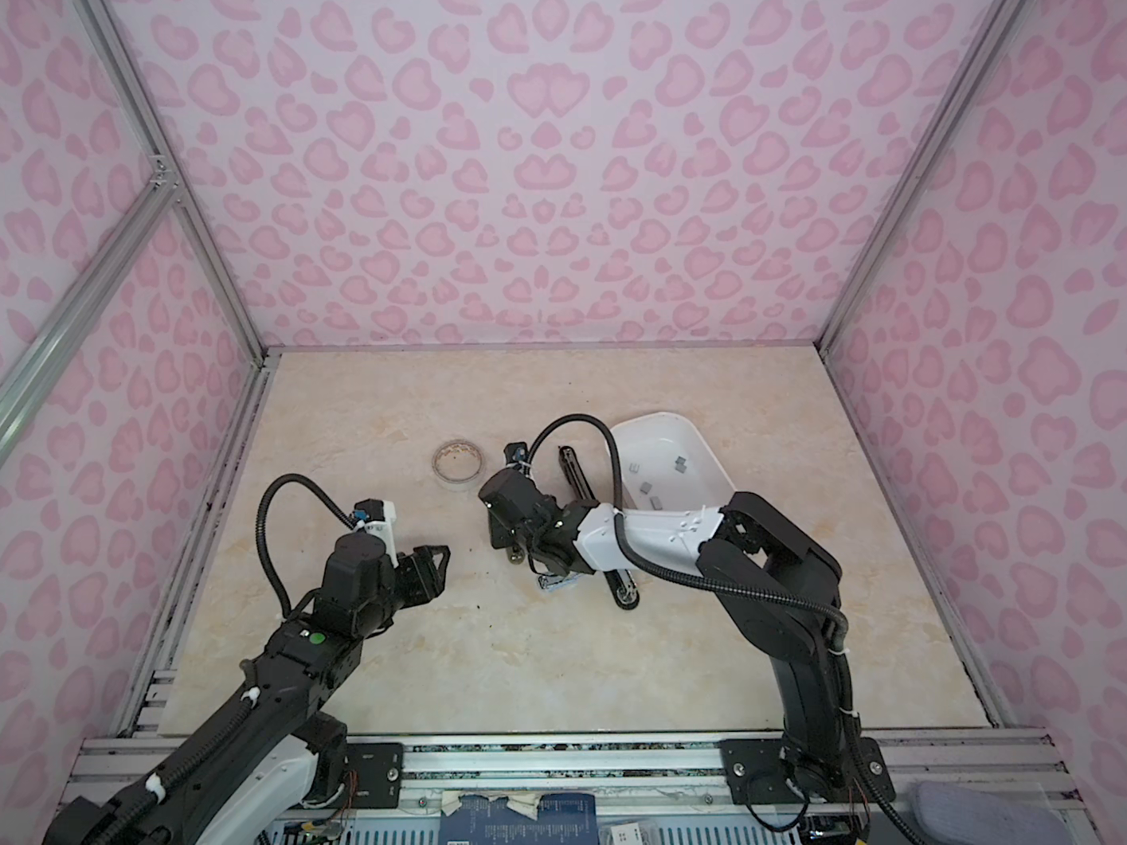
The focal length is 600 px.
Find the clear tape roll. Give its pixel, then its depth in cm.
(456, 460), 105.6 cm
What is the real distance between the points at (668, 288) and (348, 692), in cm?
88.8
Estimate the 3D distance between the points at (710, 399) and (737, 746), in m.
0.60
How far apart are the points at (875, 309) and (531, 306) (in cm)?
64.8
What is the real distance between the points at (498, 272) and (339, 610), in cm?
69.4
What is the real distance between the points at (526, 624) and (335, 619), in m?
0.33
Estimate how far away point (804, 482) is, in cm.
103.1
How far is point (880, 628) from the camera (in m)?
0.87
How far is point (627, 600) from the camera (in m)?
0.90
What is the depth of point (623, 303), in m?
1.19
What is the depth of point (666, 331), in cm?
124.9
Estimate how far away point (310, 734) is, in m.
0.65
